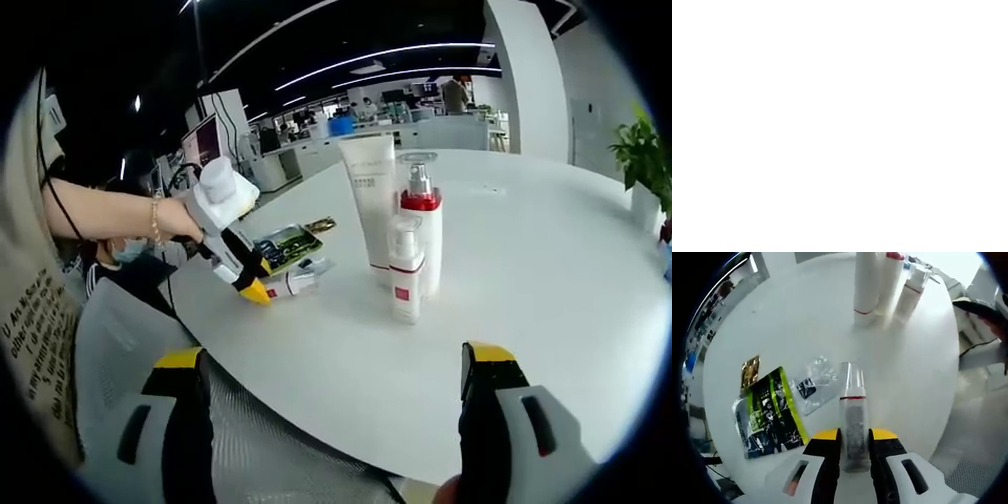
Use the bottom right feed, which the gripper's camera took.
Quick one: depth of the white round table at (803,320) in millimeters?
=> Approximately 175mm.
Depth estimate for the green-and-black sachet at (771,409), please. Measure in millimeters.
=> I'd say 126mm.
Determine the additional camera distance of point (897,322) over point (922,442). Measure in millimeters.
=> The gap is 58mm.
